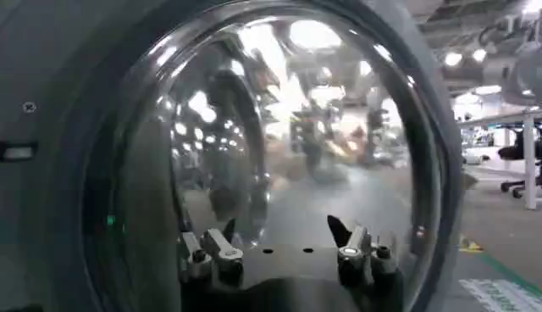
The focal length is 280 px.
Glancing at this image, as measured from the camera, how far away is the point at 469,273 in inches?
50.03

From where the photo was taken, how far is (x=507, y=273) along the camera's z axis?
4.079 feet
